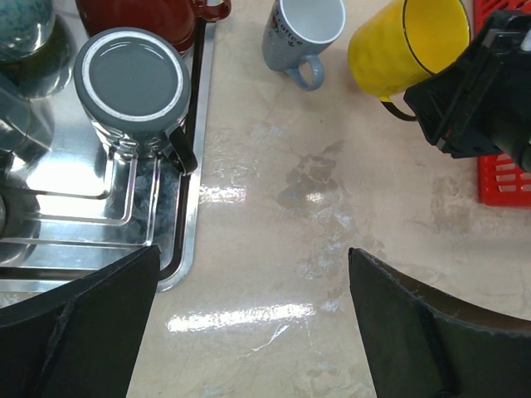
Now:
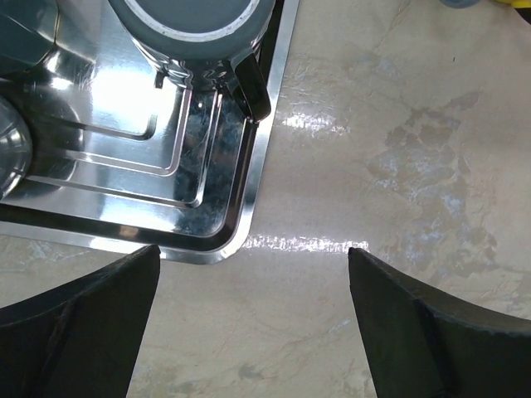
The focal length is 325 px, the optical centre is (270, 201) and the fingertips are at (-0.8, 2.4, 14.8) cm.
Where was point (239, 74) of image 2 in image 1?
[172, 140]
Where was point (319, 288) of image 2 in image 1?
[256, 303]
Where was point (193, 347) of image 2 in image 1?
[155, 375]
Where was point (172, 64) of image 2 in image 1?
[123, 137]
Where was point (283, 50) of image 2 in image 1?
[201, 125]
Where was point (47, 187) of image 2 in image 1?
[18, 246]
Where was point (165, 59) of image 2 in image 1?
[118, 133]
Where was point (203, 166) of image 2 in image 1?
[151, 214]
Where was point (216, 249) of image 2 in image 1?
[167, 279]
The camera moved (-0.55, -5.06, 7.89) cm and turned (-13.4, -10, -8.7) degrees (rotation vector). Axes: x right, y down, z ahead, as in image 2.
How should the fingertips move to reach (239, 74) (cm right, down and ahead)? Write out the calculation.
Match in image 1: (172, 140)
Lens distortion: small
With the camera's turn undone = (172, 140) rotated by (13.4, 10, 8.7) degrees = (243, 49)
Shift in y = 49 - 74 = -25 px
Pixels from centre = 49 - 201 = -152 px
Depth = (focal length * move down - pixels from centre * move ahead) / shift = (325 * (-5.06) - (-152) * 7.89) / (-25) = (-1644.5 - (-1199.28)) / (-25) = -445.22 / (-25) = 17.8 cm
Right of the camera = (x - centre x) * depth / focal length = (239 - 270) * 17.8 / 325 = -1.7 cm
Down from the camera = (y - centre y) * depth / focal length = (74 - 201) * 17.8 / 325 = -7.0 cm
Offset = (right, down, depth) - fingertips = (-1.7, -7.0, 17.8) - (-0.8, 2.4, 14.8) = (-0.9, -9.4, 3.0) cm
Between the fingers? no
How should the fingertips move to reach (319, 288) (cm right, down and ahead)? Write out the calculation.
Match in image 1: (256, 303)
Lens distortion: small
With the camera's turn undone = (256, 303) rotated by (13.4, 10, 8.7) degrees = (303, 225)
Shift in y = 225 - 288 = -63 px
Pixels from centre = 225 - 201 = 24 px
Depth = (focal length * move down - pixels from centre * move ahead) / shift = (325 * (-5.06) - 24 * 7.89) / (-63) = (-1644.5 - 189.36) / (-63) = -1833.86 / (-63) = 29.1 cm
Right of the camera = (x - centre x) * depth / focal length = (319 - 270) * 29.1 / 325 = 4.4 cm
Down from the camera = (y - centre y) * depth / focal length = (288 - 201) * 29.1 / 325 = 7.8 cm
Offset = (right, down, depth) - fingertips = (4.4, 7.8, 29.1) - (-0.8, 2.4, 14.8) = (5.2, 5.4, 14.3) cm
Between the fingers? no
